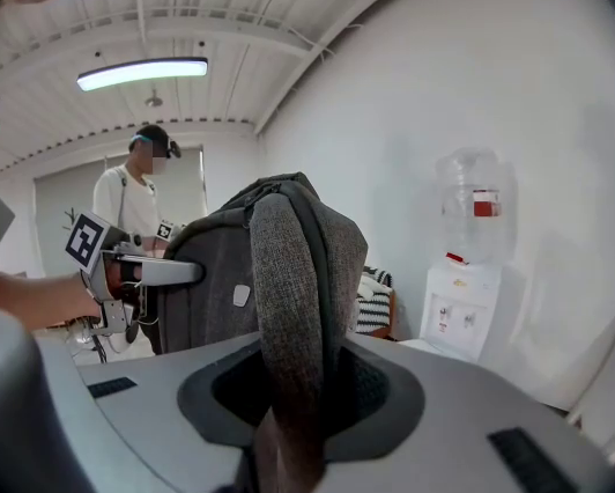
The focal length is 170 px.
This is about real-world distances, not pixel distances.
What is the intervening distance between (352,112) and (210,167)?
2306 millimetres

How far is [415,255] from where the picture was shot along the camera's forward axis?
1.00 m

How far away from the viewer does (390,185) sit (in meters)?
1.07

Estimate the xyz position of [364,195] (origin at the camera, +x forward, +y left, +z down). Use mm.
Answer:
(1257, -435, -388)

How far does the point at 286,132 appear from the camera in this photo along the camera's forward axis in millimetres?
2048

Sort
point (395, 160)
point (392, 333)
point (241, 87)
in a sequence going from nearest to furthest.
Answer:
point (395, 160) → point (392, 333) → point (241, 87)

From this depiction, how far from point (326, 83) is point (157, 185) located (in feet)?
9.08

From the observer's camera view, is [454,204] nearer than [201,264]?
No

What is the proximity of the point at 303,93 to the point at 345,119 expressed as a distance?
86.9 centimetres

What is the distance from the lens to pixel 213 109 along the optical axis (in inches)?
78.02

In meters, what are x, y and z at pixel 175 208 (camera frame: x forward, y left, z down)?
(2.323, 2.096, -0.589)

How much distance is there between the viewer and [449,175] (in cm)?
55.1

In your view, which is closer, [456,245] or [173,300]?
[173,300]

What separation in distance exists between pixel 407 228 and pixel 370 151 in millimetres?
615

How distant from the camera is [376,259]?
126.5 cm

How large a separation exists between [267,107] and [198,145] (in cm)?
130.0

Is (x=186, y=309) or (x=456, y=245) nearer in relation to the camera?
(x=186, y=309)

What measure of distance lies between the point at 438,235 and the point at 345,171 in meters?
0.87

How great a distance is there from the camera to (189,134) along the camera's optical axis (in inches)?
83.99

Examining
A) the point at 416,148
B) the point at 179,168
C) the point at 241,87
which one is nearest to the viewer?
the point at 416,148

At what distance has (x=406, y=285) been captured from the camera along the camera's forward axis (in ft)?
3.53

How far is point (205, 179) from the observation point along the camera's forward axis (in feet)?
7.91

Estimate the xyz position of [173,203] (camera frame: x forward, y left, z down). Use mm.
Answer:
(2304, 2113, -680)
